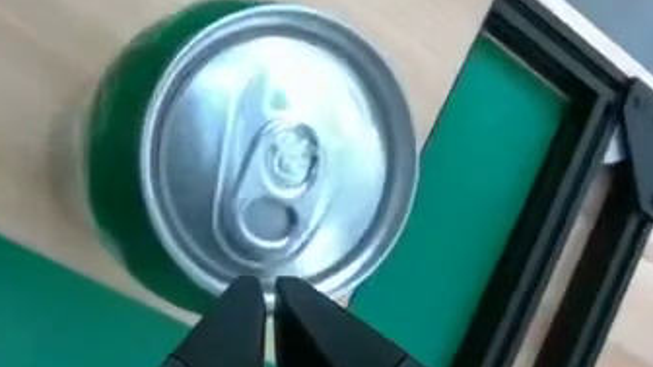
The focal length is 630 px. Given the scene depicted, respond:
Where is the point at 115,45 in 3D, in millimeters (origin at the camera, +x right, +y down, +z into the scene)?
(-75, -49, 216)

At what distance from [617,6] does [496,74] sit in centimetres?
144.2

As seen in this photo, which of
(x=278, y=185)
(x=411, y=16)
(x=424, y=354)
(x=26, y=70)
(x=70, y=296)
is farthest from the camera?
(x=424, y=354)

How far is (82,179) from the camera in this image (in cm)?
21.3

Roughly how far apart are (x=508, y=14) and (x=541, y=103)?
5.9 cm

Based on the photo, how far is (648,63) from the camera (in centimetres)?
169.2

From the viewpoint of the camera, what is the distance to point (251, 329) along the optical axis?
81 millimetres

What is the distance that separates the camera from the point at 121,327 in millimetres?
265

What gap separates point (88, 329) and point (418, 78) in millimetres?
177

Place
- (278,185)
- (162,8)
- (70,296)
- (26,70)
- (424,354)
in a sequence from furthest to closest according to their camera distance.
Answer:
(424,354), (70,296), (162,8), (26,70), (278,185)

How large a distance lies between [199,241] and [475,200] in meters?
0.249

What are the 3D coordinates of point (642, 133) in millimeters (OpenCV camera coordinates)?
(170, -27, 380)

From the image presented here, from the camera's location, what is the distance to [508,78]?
36.1cm

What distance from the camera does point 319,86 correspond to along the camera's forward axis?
0.140 metres

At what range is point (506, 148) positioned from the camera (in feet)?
1.190

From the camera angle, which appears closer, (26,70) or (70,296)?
(26,70)

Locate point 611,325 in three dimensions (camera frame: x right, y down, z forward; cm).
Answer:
(15.8, 8.0, 38.3)

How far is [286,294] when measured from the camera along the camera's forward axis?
9.6 centimetres

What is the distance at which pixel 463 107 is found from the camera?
1.144 ft

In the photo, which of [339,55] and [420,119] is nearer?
[339,55]

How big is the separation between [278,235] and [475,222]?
23.7 centimetres

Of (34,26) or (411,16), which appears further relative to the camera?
(411,16)
